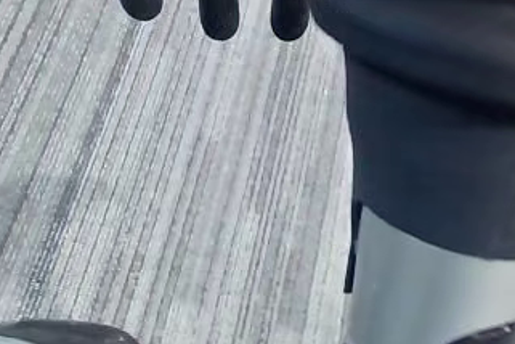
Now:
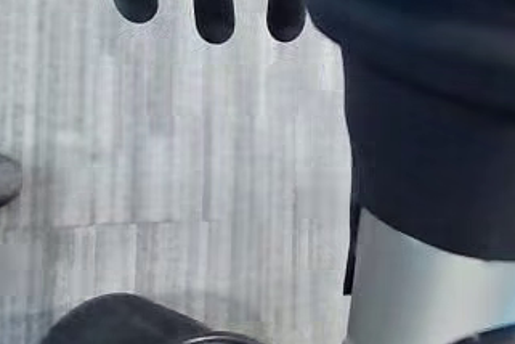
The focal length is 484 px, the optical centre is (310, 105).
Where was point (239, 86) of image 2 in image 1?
hidden
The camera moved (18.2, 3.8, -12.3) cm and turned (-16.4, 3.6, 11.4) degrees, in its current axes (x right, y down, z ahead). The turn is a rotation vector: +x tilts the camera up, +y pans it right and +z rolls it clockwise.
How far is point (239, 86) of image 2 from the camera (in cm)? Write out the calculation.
In image 1: hidden, so can't triangulate
Depth by eye ≈ 63.9 cm
